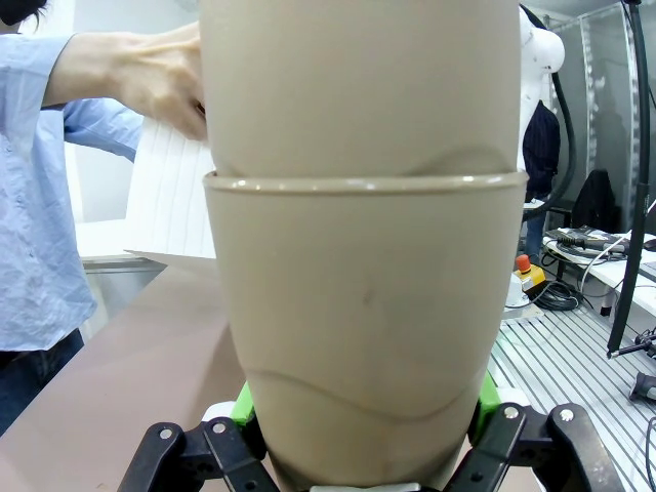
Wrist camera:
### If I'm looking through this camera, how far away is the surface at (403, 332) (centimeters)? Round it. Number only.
7

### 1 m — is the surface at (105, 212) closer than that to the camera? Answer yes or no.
No

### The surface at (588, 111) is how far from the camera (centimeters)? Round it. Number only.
288

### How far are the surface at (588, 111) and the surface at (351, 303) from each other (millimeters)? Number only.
4083

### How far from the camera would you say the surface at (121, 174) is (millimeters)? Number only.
2056

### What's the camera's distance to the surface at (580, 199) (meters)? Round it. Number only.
2.42

